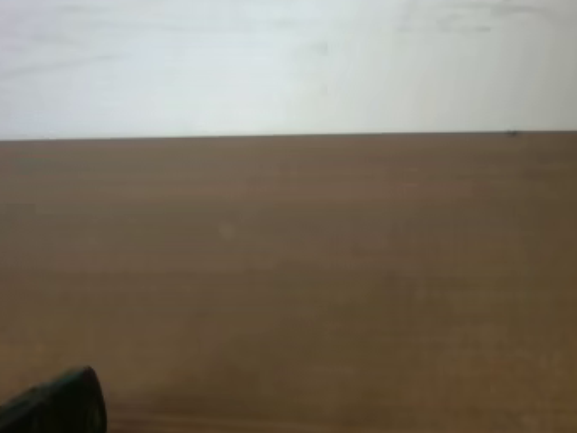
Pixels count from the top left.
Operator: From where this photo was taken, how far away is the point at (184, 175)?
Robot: about 580 mm
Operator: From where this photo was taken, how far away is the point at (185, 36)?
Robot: about 606 mm
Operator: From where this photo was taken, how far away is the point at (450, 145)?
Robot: about 573 mm
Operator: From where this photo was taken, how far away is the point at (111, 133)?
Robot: about 684 mm
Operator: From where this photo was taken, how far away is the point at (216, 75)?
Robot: about 622 mm
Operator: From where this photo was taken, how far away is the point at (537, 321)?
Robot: about 337 mm
